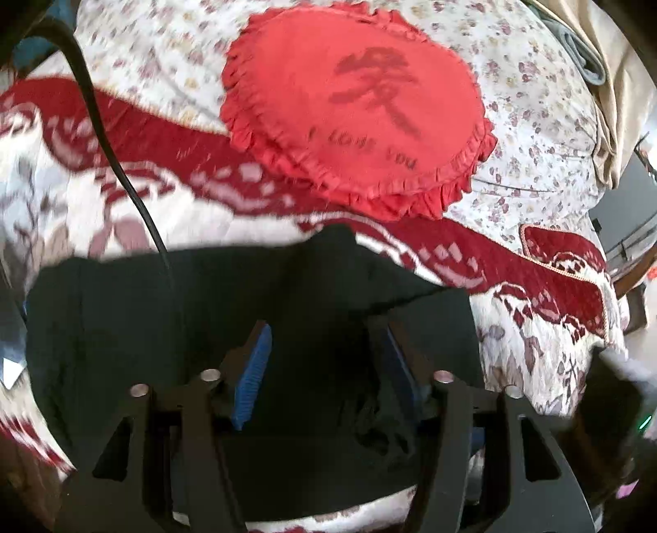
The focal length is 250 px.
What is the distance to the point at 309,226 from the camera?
237mm

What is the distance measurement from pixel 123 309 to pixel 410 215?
0.316 metres

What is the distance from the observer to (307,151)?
0.865 ft

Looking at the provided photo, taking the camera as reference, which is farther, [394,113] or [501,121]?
[501,121]

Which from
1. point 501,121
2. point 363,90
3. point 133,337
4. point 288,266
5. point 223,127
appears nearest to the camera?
point 133,337

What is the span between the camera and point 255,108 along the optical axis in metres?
0.244

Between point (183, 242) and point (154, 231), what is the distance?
32 millimetres

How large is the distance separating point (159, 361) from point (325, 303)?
0.392 feet

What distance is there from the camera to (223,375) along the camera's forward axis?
7.8 centimetres

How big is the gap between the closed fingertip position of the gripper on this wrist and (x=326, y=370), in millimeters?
40

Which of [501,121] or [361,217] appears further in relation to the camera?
[501,121]

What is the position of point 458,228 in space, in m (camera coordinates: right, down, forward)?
(0.199, -0.062, 0.340)

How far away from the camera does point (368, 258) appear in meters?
0.220

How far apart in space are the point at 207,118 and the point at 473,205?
1.728 ft

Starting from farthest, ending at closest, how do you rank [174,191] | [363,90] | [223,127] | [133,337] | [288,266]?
[223,127], [363,90], [174,191], [288,266], [133,337]

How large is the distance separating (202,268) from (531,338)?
1.391ft

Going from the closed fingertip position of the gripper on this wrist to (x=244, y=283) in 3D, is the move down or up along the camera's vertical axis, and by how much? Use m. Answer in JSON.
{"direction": "up", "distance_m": 0.025}

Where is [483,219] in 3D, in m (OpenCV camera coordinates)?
(0.346, -0.108, 0.471)

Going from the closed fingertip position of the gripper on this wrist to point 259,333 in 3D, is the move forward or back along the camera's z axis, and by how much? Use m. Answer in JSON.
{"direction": "back", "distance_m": 0.023}

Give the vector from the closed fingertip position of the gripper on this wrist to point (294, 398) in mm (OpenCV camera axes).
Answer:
(-19, 45, 11)

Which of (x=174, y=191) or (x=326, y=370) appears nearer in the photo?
(x=326, y=370)

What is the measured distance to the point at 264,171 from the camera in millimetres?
259

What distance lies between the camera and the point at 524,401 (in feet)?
0.183

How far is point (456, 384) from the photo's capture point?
0.230 ft

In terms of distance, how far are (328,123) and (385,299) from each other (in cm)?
19.5

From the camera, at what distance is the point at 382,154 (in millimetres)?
267

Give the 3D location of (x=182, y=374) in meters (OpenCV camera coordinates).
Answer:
(-0.088, 0.065, 0.129)
